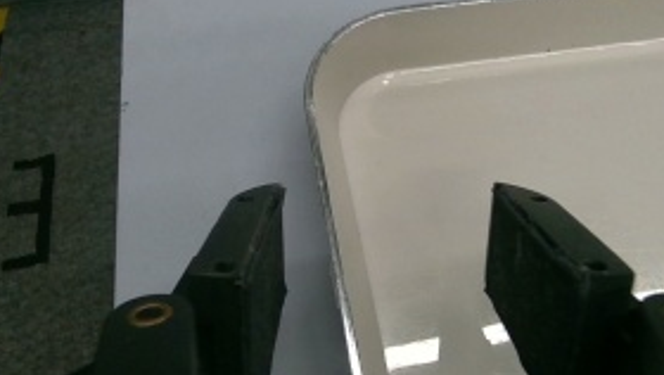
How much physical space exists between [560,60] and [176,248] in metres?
0.13

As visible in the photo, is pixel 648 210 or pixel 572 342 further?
pixel 648 210

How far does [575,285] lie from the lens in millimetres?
67

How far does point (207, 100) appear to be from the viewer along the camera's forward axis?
15.1 cm

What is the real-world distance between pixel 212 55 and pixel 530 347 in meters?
0.12

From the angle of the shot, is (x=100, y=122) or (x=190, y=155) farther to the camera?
(x=100, y=122)

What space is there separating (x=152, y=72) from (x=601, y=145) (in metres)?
0.13

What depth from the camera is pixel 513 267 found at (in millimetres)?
86

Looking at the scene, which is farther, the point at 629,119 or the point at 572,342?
the point at 629,119

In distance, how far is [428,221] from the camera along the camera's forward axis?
5.19 inches

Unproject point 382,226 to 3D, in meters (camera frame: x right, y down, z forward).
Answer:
(0.013, 0.010, 0.130)

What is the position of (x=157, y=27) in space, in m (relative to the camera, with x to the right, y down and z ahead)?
(-0.056, -0.051, 0.164)

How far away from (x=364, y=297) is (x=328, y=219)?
0.070 ft

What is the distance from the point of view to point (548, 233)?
7.7 centimetres

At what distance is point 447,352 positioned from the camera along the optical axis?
116mm

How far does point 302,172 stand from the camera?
140 mm

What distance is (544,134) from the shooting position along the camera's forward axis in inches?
5.71
